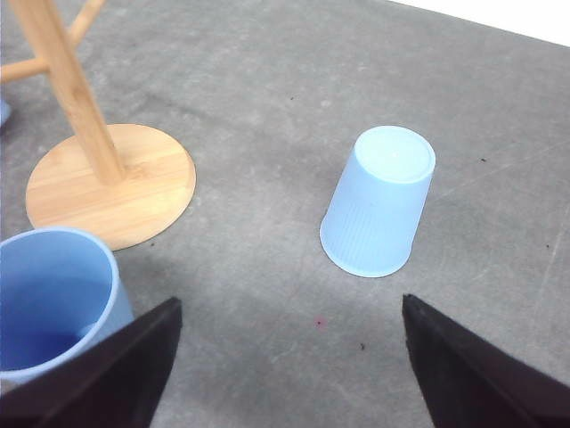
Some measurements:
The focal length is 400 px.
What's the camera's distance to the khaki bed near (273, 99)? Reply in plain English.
I can't see the khaki bed here.

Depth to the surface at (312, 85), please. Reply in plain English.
Close to 49.5 centimeters.

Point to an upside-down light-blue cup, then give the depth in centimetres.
(379, 202), 28.1 centimeters

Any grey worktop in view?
yes

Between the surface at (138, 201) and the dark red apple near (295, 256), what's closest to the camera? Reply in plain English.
This photo doesn't show any dark red apple.

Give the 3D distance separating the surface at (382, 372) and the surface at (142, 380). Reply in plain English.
About 23.8 centimeters, straight-line.

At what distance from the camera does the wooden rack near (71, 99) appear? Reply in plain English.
It's 28.7 centimeters away.

